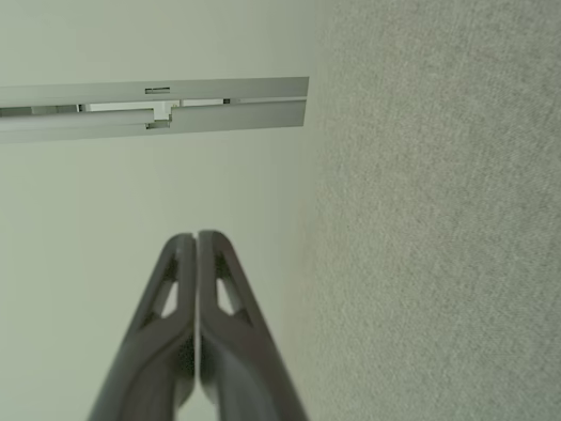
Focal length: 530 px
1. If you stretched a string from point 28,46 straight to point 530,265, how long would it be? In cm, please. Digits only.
66.6
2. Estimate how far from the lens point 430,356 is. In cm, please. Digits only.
26.5
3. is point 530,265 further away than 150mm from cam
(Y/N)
Y
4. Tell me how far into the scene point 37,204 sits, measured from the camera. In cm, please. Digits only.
78.1
